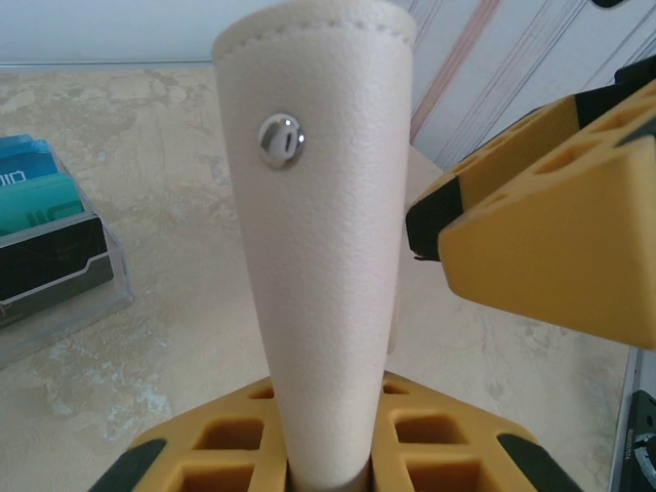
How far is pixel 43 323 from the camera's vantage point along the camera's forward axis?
10.50 inches

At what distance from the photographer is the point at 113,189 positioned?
0.375 meters

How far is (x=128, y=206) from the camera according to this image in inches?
14.48

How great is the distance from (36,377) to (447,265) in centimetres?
27.3

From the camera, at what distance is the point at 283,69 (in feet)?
0.147

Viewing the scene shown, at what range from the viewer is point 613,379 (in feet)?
1.548

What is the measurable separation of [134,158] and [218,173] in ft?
0.286

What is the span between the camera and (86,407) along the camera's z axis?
24.7 centimetres

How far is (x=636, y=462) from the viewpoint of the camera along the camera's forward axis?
0.382m

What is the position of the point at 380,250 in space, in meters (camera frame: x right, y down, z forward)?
(0.007, 0.001, 0.051)

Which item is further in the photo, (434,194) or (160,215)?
(160,215)

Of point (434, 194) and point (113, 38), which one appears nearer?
point (434, 194)

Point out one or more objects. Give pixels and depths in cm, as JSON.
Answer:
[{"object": "round metal snap", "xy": [279, 140], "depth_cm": 4.6}]

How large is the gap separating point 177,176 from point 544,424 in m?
0.444

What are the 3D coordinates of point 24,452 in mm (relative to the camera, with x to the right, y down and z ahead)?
(-167, 117, 221)

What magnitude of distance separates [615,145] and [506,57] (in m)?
0.675

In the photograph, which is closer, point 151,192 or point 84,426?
point 84,426

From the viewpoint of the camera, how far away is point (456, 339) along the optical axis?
416 millimetres
